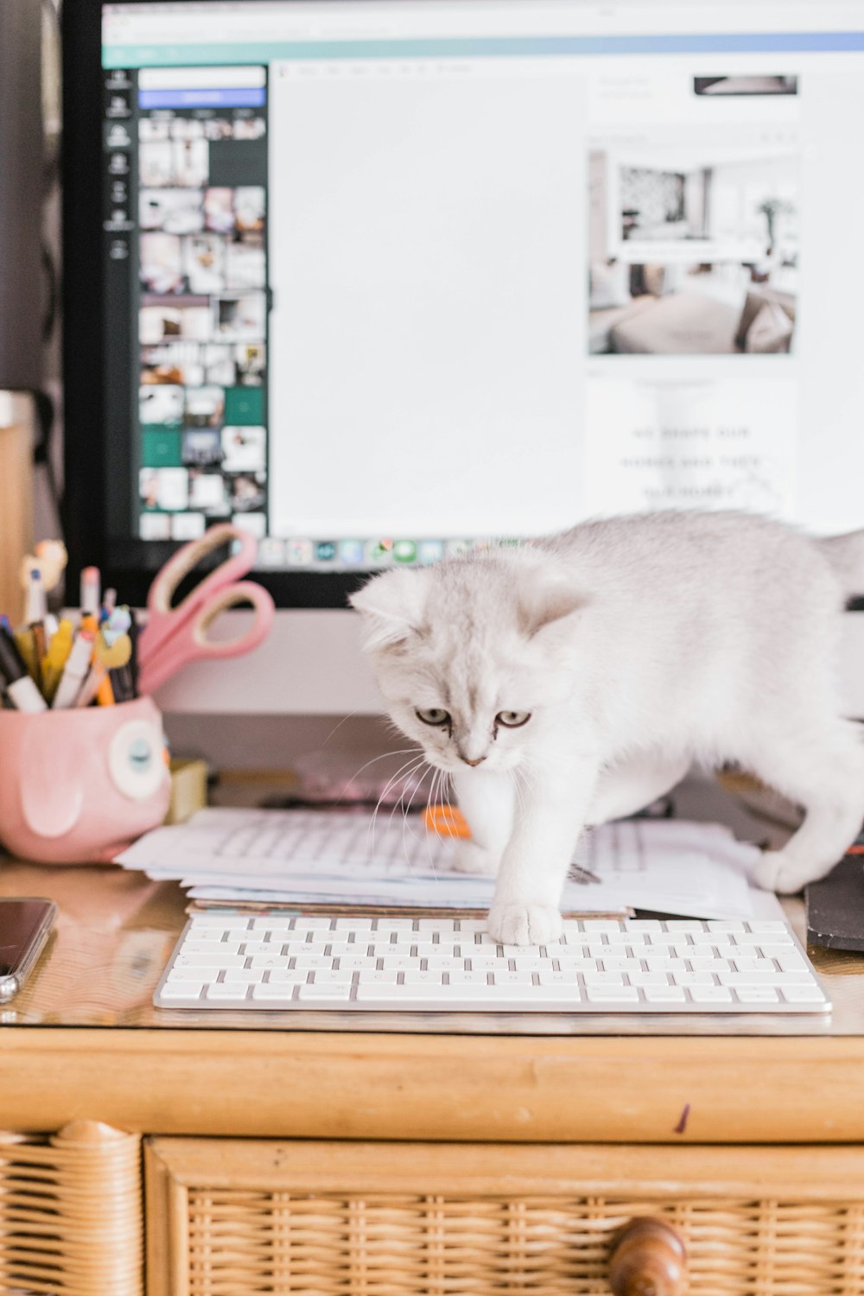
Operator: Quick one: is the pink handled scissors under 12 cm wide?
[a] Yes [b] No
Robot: [a]
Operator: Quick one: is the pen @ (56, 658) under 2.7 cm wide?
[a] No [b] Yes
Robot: [b]
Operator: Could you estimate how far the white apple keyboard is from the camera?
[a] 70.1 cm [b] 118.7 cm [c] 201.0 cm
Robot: [a]
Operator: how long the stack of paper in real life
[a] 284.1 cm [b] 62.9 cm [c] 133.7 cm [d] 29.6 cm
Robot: [d]
